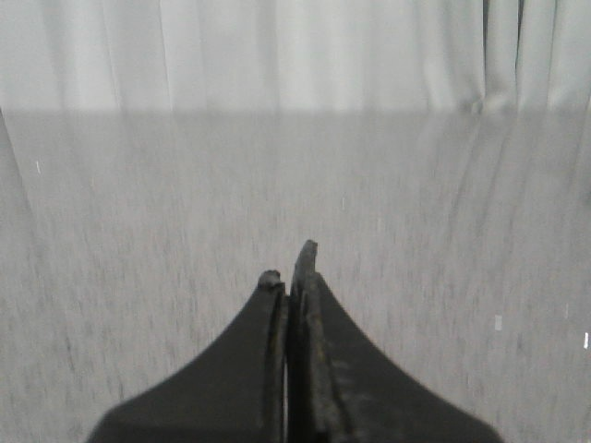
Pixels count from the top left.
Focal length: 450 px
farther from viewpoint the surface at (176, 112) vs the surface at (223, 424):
The surface at (176, 112)
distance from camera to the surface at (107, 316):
26.1cm
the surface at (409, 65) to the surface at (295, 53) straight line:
18.7cm
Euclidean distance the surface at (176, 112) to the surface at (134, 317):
56.5cm
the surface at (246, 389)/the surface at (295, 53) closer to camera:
The surface at (246, 389)
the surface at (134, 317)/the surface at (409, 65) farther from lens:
The surface at (409, 65)
